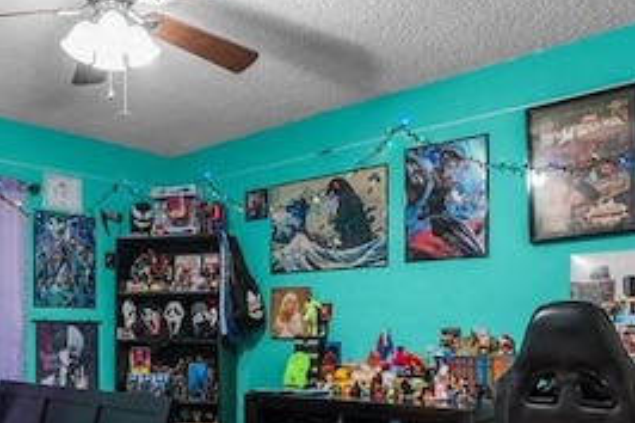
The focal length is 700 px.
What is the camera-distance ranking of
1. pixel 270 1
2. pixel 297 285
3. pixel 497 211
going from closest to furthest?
pixel 270 1 → pixel 497 211 → pixel 297 285

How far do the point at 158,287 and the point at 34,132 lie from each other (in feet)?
4.28

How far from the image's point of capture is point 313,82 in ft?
13.4

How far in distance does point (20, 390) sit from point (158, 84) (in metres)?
1.96

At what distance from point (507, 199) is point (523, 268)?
1.21 feet

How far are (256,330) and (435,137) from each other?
171 centimetres

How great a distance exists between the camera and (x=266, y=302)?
4709 mm

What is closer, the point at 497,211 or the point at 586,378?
the point at 586,378

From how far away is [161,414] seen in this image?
3.06 metres

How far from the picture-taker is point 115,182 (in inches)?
197

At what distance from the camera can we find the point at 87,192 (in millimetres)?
4810

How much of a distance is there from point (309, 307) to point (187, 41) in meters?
2.15

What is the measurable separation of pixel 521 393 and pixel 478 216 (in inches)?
65.7

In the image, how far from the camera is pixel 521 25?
3447mm

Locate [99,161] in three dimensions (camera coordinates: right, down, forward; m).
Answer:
(-1.57, -0.35, 4.92)

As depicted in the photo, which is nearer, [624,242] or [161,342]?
[624,242]

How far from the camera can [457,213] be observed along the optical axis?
394 centimetres

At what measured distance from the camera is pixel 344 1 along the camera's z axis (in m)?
3.14

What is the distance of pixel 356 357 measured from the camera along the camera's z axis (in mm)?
4220

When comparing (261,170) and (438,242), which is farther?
(261,170)

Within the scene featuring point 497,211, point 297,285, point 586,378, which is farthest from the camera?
point 297,285

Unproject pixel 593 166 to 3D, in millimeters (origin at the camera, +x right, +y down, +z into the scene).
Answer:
(1249, -179, 3506)

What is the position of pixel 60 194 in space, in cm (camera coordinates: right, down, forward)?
(-175, -11, 463)
